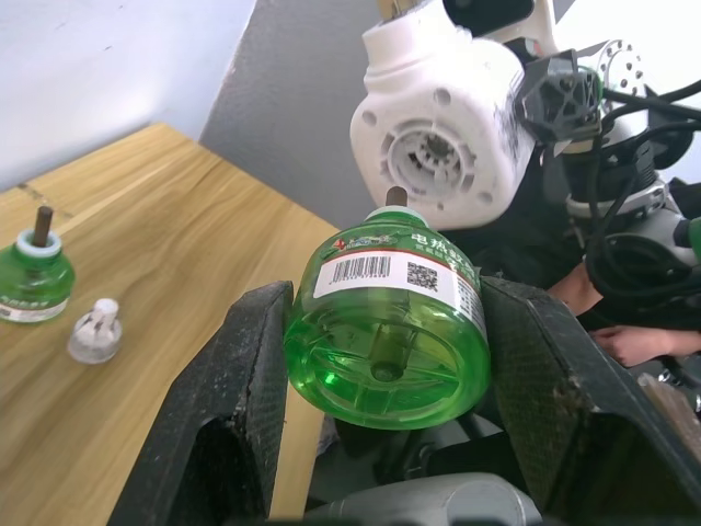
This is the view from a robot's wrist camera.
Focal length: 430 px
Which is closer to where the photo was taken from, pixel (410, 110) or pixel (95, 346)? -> Pixel (410, 110).
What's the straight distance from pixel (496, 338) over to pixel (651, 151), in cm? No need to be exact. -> ~25 centimetres.
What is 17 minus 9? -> 8
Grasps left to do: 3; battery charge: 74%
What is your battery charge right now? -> My battery charge is 74%.
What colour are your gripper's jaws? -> Black
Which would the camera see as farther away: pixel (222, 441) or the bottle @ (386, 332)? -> The bottle @ (386, 332).
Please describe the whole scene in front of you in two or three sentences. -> I am holding a rounded, see-through bottle with a printed label between my two jaws, next to a wooden table. Another similar bottle and a small whitish cap-like piece stand on the table. Behind the held bottle are a white plastic device, some robot arm parts with cables, and a person's hands.
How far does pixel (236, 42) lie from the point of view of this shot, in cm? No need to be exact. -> ~68 centimetres.
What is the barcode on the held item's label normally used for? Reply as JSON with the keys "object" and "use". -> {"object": "barcode", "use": "being scanned to identify the product"}
